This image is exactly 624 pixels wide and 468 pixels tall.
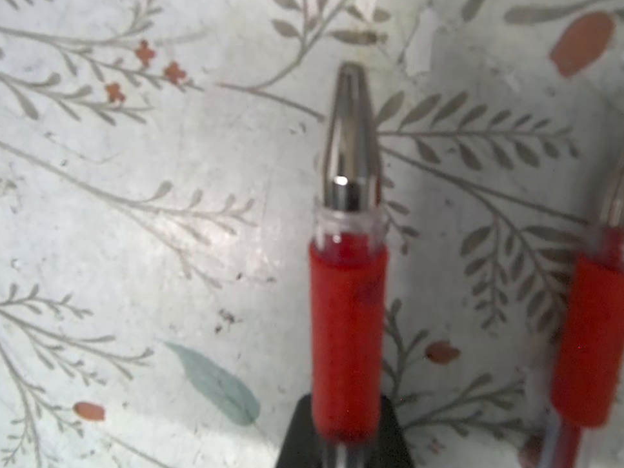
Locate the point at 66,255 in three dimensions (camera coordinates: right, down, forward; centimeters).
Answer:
(-5.4, 0.4, 10.2)

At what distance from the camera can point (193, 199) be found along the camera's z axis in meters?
0.09

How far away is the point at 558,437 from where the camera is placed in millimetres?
92

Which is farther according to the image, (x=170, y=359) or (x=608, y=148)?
(x=170, y=359)

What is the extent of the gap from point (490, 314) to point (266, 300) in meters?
0.05

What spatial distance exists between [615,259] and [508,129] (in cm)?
2.8

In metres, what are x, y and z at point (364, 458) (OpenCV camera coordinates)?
(0.010, 0.035, 0.079)

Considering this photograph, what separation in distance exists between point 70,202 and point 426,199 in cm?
7.4

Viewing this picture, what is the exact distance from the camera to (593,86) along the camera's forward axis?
0.07m

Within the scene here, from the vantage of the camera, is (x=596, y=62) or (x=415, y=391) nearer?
(x=596, y=62)

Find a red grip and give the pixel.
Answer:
(346, 331)

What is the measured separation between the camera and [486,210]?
0.258ft

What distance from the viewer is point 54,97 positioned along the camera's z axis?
0.09 metres

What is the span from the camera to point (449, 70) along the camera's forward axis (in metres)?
0.07

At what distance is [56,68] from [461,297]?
9.0 cm

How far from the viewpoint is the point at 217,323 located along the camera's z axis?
10.1 centimetres

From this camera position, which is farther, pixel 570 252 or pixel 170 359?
pixel 170 359

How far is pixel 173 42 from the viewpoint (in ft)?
0.26
